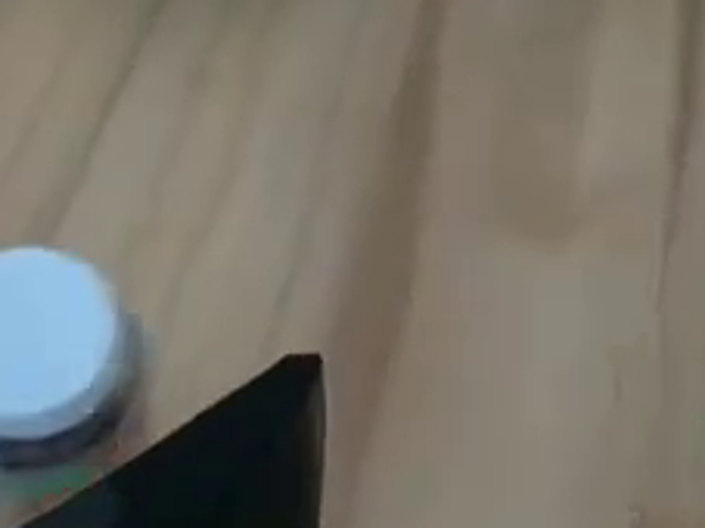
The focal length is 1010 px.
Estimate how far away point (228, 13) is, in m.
0.477
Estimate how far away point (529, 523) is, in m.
0.399
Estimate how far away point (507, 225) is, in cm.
46.0
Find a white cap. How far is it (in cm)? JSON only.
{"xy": [23, 321], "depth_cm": 27.1}
